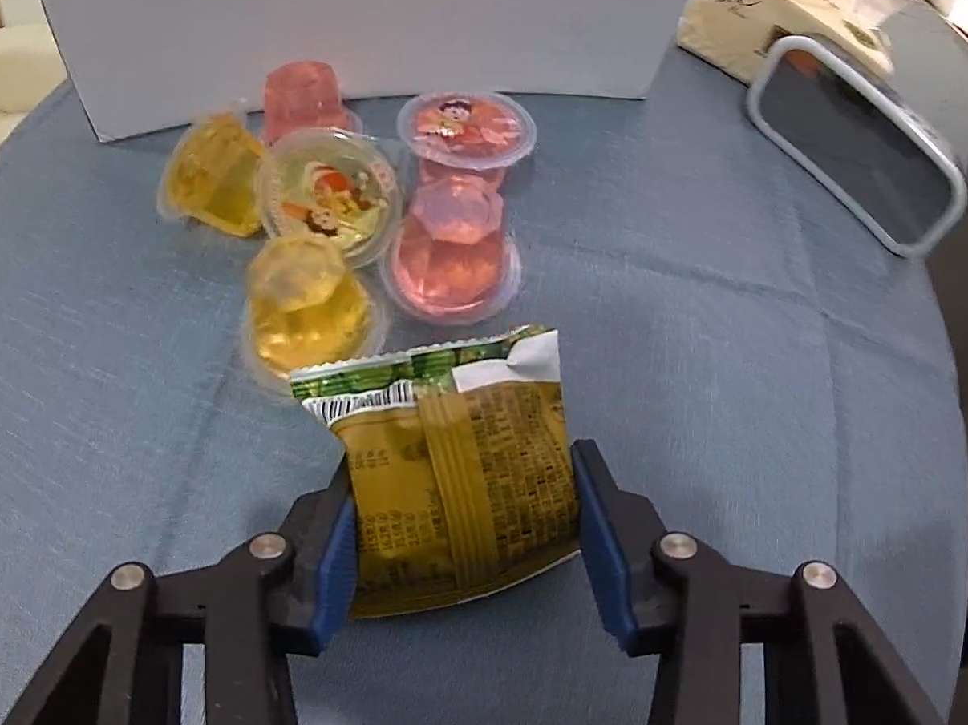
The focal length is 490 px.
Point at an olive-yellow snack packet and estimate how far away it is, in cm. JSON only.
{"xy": [453, 437], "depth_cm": 9.9}
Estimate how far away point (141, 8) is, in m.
0.14
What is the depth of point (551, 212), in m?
0.18
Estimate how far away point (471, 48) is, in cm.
20.1
